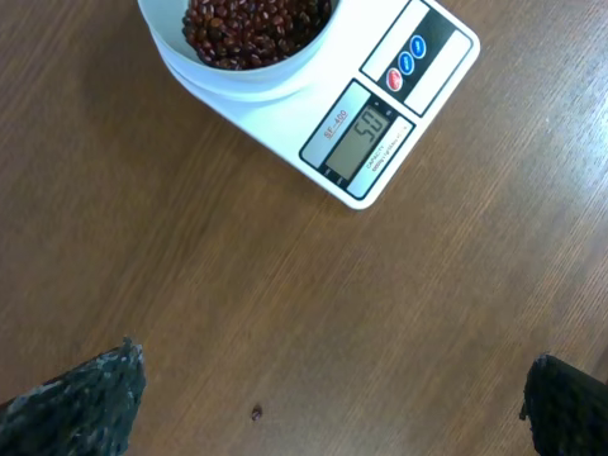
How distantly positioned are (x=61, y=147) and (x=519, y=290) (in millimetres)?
364

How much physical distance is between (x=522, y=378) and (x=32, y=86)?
0.433 m

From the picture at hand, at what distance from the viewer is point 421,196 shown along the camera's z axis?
0.299 metres

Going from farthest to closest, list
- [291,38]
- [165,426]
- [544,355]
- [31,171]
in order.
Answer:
1. [31,171]
2. [165,426]
3. [544,355]
4. [291,38]

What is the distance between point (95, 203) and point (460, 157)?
27.8 cm

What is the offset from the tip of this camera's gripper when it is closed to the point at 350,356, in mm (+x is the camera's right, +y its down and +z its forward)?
(26, 61, 205)

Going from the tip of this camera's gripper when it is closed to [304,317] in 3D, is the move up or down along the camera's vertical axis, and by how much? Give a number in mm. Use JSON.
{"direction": "down", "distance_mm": 32}

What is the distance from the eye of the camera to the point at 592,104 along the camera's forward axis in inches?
11.31

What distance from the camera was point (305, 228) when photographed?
30.8 centimetres

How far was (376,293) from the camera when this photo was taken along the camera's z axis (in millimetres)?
300

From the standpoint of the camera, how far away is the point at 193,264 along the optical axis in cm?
31.6

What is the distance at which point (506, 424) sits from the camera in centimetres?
28.6

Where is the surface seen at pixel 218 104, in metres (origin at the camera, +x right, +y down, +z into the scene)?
(-0.059, -0.086, 0.294)

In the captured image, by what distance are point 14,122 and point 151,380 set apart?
0.226 metres

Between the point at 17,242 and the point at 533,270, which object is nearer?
the point at 533,270

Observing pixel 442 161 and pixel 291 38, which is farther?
pixel 442 161

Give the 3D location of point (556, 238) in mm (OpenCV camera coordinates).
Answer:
(186, 8, 287)

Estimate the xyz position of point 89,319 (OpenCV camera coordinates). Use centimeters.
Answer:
(-16.1, 6.9, 32.4)

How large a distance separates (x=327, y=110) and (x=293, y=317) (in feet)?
0.495

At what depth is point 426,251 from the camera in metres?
0.297

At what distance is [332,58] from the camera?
286 millimetres

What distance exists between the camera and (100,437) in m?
0.084

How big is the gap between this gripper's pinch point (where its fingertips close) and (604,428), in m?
0.053

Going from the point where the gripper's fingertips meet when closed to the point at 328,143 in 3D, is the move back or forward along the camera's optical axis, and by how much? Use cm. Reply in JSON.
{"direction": "forward", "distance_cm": 19.3}

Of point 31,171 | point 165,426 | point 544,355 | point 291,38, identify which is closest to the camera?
point 291,38

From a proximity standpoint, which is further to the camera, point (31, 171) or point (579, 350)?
point (31, 171)

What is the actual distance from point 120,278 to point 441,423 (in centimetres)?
26.1
